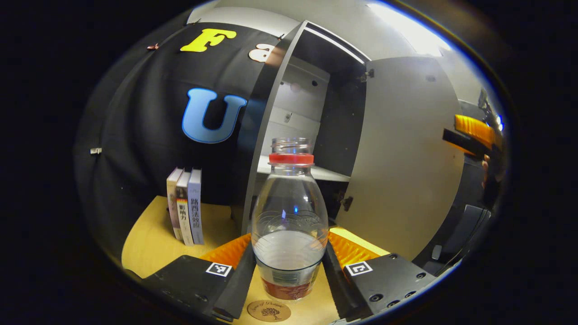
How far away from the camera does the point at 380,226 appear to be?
1.068ft

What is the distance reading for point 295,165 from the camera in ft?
0.310

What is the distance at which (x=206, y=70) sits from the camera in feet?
1.652

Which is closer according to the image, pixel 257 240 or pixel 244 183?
pixel 257 240

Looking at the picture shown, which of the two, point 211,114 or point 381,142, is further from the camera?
point 211,114

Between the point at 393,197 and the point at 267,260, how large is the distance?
388 millimetres

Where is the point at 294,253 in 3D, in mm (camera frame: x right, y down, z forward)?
(4, 71, 84)

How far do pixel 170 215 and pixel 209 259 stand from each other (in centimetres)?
35.6

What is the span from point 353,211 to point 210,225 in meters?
0.555

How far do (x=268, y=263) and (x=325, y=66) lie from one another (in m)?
0.884

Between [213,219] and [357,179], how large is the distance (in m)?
0.615

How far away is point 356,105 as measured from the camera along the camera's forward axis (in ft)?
1.626

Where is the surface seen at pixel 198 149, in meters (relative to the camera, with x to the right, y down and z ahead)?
(-0.433, -0.086, 0.602)

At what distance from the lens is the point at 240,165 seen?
401 mm

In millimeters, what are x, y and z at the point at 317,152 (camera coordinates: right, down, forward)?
(147, -69, 697)

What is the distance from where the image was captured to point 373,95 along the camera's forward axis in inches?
16.29

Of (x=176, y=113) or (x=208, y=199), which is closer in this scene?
(x=176, y=113)

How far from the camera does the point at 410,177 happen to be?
0.284 m

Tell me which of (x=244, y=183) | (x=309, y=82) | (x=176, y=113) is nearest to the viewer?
(x=244, y=183)

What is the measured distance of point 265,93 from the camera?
1.004 ft

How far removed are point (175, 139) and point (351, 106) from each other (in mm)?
814

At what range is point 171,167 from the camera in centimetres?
54.4

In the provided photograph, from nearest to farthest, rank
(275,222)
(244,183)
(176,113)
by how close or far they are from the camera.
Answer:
(275,222) < (244,183) < (176,113)
